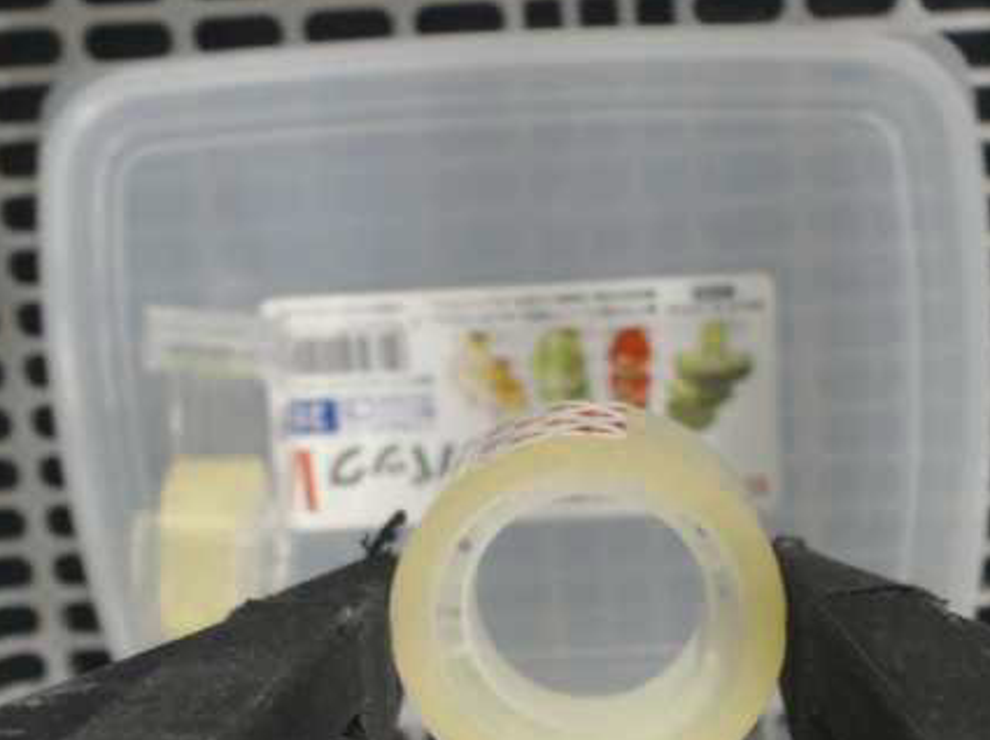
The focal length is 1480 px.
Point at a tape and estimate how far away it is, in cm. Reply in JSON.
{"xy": [501, 738], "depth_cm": 16.1}
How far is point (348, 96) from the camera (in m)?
0.317
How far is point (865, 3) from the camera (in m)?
0.367
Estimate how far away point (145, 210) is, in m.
0.322
